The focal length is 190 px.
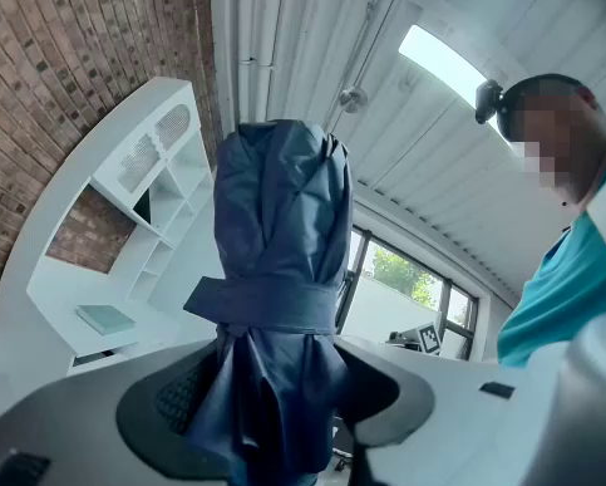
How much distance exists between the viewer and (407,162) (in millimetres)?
1816

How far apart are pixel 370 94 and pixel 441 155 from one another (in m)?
0.87

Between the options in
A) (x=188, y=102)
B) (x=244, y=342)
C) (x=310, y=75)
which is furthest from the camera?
(x=310, y=75)

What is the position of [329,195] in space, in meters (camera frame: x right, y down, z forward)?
(0.015, -0.027, 0.108)

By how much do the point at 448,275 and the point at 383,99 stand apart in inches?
109.12

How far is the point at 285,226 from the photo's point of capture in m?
0.10

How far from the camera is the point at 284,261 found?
0.326ft

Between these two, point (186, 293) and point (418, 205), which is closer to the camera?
point (186, 293)

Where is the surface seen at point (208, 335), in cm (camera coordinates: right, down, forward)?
(-84.1, 85.4, 148.4)

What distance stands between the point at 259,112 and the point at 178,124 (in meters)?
0.84

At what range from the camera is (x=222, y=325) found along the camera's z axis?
94 millimetres

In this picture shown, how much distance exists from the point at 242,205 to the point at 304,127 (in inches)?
2.47

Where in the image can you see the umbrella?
[277, 256]

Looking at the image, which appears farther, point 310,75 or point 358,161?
point 358,161

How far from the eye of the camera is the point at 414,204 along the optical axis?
2.27 m

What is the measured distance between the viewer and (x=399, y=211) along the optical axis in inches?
92.76

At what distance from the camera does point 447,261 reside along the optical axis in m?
2.53

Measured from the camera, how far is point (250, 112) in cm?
145.9
